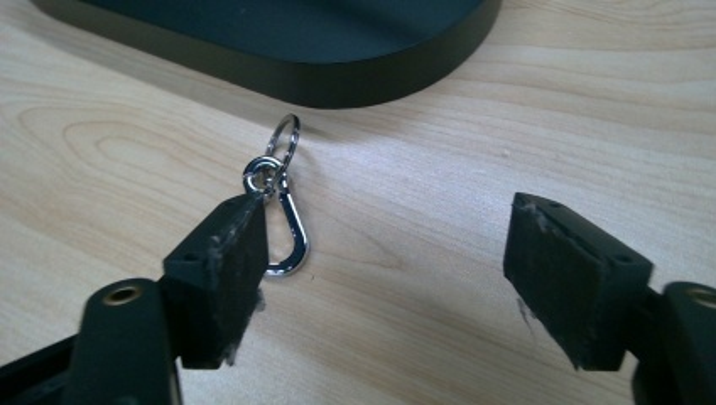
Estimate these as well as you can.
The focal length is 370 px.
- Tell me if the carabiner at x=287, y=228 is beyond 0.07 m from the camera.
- Yes
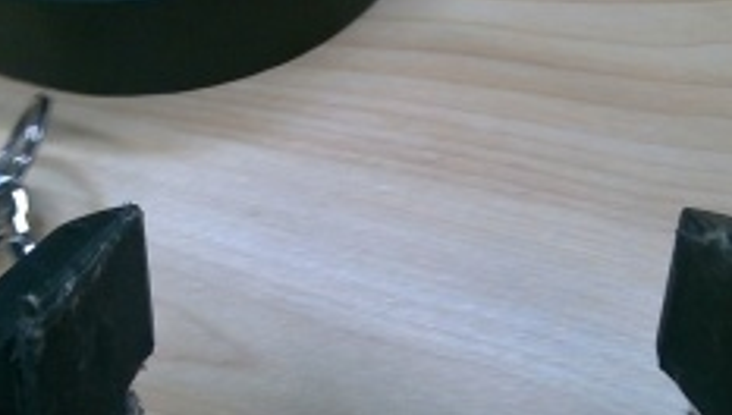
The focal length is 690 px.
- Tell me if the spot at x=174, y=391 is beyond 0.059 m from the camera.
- Yes
